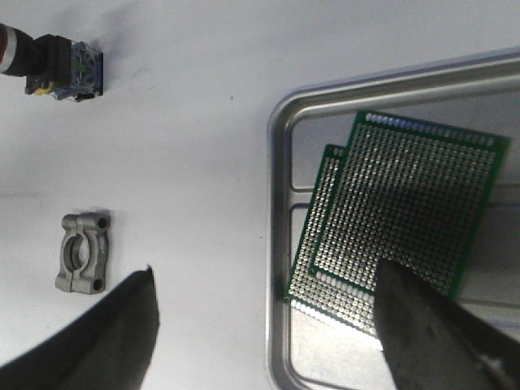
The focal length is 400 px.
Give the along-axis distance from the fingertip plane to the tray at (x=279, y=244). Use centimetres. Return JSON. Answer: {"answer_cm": 8.0}
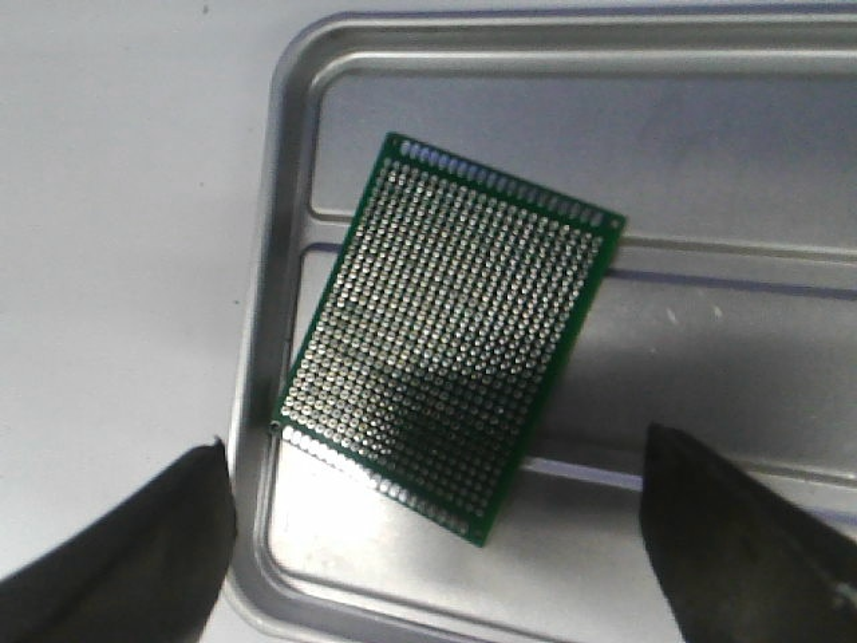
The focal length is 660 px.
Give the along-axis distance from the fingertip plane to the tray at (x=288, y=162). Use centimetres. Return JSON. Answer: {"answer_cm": 7.2}
